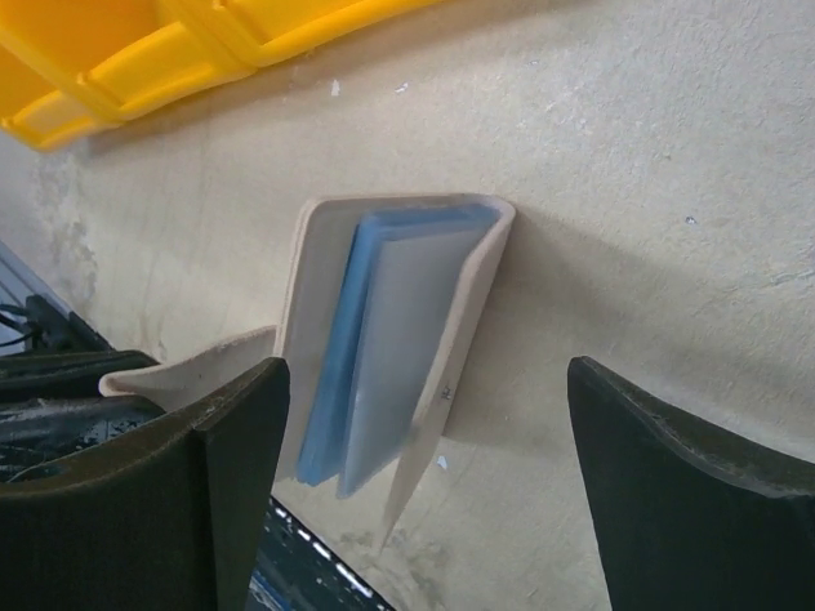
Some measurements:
* **distance from fingertips to the tan bifold card holder at pixel [393, 315]:** 25 mm
